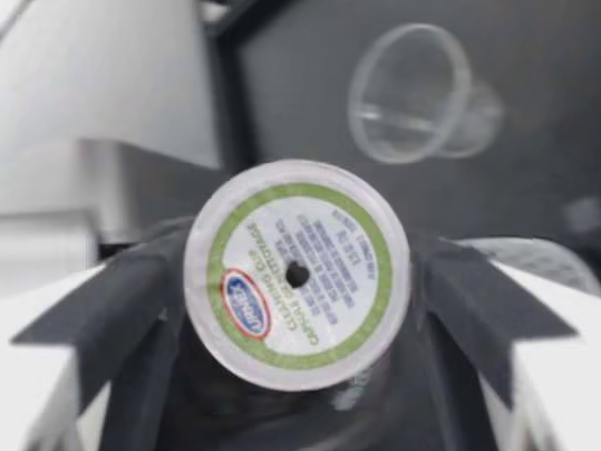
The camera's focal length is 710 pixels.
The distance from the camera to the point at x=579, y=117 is 0.447 meters.
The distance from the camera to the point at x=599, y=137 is 0.436 meters.
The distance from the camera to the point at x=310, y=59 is 0.637 meters.
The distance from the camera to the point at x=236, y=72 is 0.714 meters.
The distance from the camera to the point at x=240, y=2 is 0.698 meters.
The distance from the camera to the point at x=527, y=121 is 0.473 meters.
